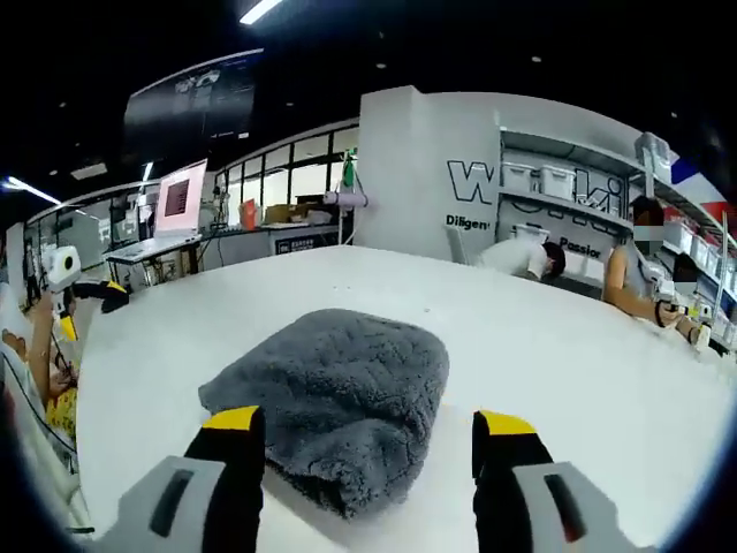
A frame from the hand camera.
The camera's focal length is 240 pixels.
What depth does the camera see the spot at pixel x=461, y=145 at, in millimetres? 2153 mm
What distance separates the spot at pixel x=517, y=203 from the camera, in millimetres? 2030 mm
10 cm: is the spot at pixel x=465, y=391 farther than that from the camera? yes
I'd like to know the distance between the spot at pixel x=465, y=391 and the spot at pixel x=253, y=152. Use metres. 5.76 m
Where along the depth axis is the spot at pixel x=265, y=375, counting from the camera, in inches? 7 in
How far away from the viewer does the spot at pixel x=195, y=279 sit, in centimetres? 61 cm
